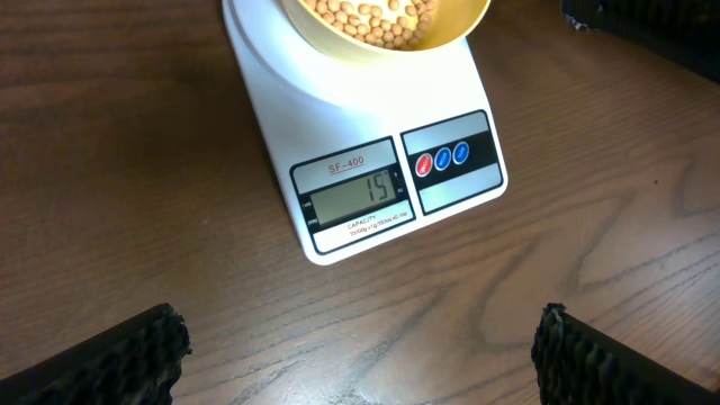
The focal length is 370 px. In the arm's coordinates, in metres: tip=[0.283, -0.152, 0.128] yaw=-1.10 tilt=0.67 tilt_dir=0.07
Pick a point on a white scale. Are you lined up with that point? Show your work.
White scale: at (271, 102)
Going straight down, the gripper lands at: (296, 289)
Error right in the image ≈ -0.021 m
Error up in the image ≈ 0.106 m
Image right, in the arm's axes = (cos(yaw), sin(yaw)) = (cos(-1.10), sin(-1.10)) = (0.454, -0.891)
Image up, in the arm's axes = (-sin(yaw), cos(yaw)) = (0.891, 0.454)
Move = error right · image right + error up · image up = -0.021 · (0.454, -0.891) + 0.106 · (0.891, 0.454) = (0.085, 0.067) m
Goal = tip + move = (0.283, -0.152) + (0.085, 0.067) = (0.368, -0.085) m
Distance to move = √(0.085² + 0.067²) = 0.108 m
Lined up (within 0.02 m)? 0.108 ≥ 0.02, so no
